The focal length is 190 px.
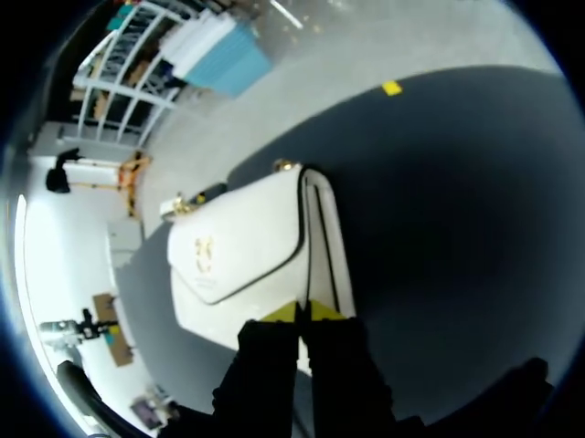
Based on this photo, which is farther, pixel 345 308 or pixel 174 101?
pixel 174 101

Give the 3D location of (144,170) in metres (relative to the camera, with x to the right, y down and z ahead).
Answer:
(-2.535, -0.926, 2.297)

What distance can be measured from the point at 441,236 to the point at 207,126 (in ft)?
6.335

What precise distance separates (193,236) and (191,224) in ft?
0.049

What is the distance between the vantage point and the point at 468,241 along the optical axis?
0.375ft

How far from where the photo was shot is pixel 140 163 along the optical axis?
7.093ft

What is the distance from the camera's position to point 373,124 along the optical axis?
0.491 ft

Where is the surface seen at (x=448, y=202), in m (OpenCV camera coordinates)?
(0.117, -0.020, 0.123)

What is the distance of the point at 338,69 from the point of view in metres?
0.947

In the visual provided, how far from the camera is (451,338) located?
114 mm

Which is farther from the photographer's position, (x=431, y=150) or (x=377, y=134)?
(x=377, y=134)

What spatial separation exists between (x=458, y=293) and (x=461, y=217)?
0.063 meters

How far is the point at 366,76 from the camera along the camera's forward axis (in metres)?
0.867

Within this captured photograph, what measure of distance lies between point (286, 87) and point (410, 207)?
1.393 metres

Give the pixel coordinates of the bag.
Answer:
[248, 256]

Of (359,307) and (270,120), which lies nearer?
(359,307)

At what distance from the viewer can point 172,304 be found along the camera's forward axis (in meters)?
0.317

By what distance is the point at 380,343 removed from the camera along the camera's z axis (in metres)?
0.145
